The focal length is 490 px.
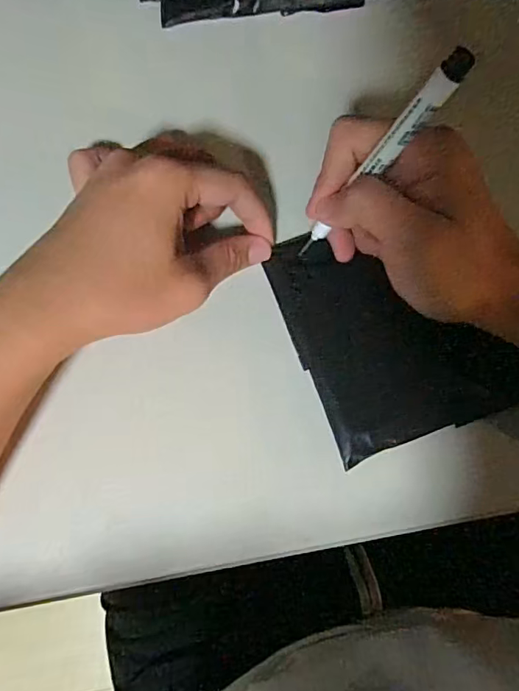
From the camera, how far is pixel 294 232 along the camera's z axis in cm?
29.7

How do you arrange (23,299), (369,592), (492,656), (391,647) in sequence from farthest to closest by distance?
1. (369,592)
2. (391,647)
3. (492,656)
4. (23,299)

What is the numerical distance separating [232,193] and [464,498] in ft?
0.702

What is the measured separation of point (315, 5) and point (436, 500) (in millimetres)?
316

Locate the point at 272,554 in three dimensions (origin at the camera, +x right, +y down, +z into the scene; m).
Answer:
(0.007, 0.116, 0.268)

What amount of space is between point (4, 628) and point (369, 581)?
885 mm

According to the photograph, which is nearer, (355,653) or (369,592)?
(355,653)

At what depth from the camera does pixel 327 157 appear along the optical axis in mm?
234

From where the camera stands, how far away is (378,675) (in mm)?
326

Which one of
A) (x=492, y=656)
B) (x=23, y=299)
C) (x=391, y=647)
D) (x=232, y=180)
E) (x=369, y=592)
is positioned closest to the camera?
(x=23, y=299)

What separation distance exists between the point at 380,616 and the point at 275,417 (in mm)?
227

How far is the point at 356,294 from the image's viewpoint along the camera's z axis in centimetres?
27.2

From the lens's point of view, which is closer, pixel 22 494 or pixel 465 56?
pixel 465 56

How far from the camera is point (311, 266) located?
0.285 m

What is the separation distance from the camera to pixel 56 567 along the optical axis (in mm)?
271

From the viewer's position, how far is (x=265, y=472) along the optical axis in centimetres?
27.9

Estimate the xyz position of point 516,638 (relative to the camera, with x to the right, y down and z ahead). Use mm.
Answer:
(175, 200, 325)

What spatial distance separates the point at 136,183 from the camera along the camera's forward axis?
0.231 meters

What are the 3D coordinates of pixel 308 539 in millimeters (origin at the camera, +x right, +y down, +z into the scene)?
(27, 107, 266)

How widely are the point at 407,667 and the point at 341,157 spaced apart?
324mm

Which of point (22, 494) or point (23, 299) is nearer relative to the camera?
point (23, 299)

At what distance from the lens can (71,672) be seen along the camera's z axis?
3.212 ft
